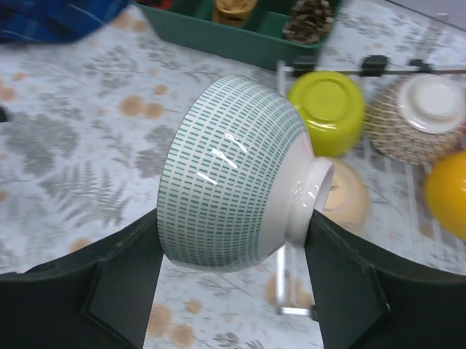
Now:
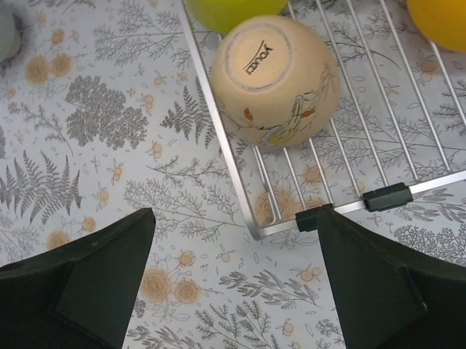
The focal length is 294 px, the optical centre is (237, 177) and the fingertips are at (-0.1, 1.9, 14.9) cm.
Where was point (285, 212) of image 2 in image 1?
[297, 299]
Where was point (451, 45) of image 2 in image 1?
[450, 228]
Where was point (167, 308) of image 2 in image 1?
[157, 345]
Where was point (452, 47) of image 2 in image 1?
[448, 230]
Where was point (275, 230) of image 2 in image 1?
[290, 311]
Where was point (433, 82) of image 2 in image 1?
[426, 243]
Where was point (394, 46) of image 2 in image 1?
[406, 207]
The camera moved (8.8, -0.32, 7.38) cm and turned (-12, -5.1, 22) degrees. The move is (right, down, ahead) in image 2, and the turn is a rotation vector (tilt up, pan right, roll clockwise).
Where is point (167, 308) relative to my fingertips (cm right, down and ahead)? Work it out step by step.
Match in image 1: (157, 345)
Lens distortion: small
Corrected for the turn = (157, 345) rotated by (12, 5.1, -22) degrees = (240, 282)
Parallax in x = 240 - 167 = 73 px
Pixels from centre = 240 - 237 = 3 px
Depth = (focal length · move right - pixels from centre · move ahead) / parallax = (294 · 8.8 - 3 · 7.38) / 73 = (2587.2 - 22.14) / 73 = 2565.06 / 73 = 35.1 cm
Right of the camera ≈ -8.6 cm
Down from the camera ≈ 15.9 cm
From the fingertips = (right, down, depth) - fingertips = (-8.6, 15.9, 35.1) - (-0.1, 1.9, 14.9) = (-8.5, 14.0, 20.2) cm
Between the fingers? no
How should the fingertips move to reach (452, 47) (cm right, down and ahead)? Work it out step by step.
Match in image 1: (448, 230)
Lens distortion: small
Corrected for the turn = (448, 230) rotated by (12, 5.1, -22) degrees = (486, 76)
Parallax in x = 486 - 452 = 34 px
Pixels from centre = 486 - 237 = 249 px
Depth = (focal length · move right - pixels from centre · move ahead) / parallax = (294 · 8.8 - 249 · 7.38) / 34 = (2587.2 - 1837.62) / 34 = 749.58 / 34 = 22.0 cm
Right of the camera ≈ 16.3 cm
Down from the camera ≈ -9.9 cm
From the fingertips = (right, down, depth) - fingertips = (16.3, -9.9, 22.0) - (-0.1, 1.9, 14.9) = (16.4, -11.8, 7.1) cm
Between the fingers? no
